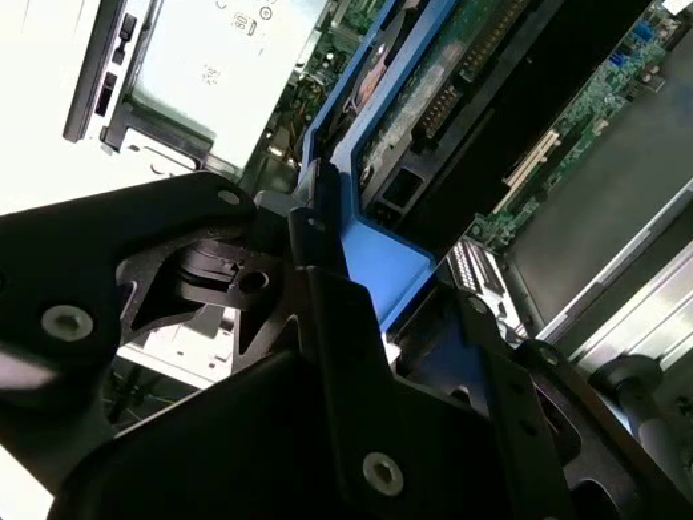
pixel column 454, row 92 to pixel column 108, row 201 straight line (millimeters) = 79
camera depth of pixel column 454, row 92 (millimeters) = 122
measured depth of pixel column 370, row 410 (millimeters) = 74
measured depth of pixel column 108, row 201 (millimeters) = 89
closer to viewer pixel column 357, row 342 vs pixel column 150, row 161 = pixel column 357, row 342
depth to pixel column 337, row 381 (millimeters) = 76
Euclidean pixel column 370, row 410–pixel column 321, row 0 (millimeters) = 250
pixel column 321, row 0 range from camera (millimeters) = 270
